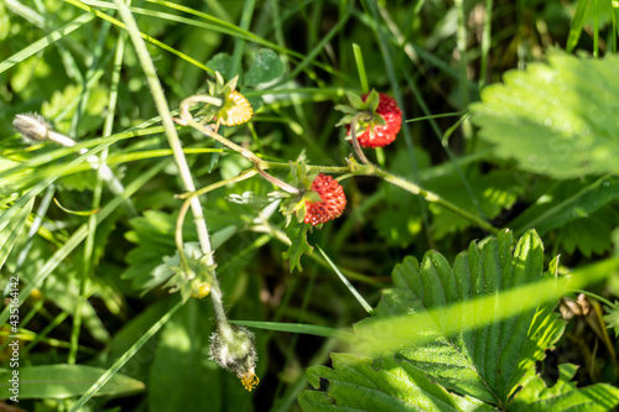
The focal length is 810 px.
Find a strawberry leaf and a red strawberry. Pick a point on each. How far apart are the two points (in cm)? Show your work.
Strawberry leaf: at (452, 339), depth ≈ 16.8 cm
Red strawberry: at (374, 120), depth ≈ 16.9 cm
Offset in the image plane ≈ 4.9 cm
Depth offset = 16.9 - 16.8 = 0.1 cm
Distance = sqrt(offset in the image plane^2 + depth offset^2) = sqrt(4.9^2 + 0.1^2) = 4.9 cm
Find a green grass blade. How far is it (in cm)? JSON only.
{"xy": [297, 328], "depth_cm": 17.1}
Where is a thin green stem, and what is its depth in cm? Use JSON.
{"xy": [187, 207], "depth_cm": 15.1}
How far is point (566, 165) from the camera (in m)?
0.130
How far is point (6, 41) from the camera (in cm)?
22.4
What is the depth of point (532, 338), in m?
0.163
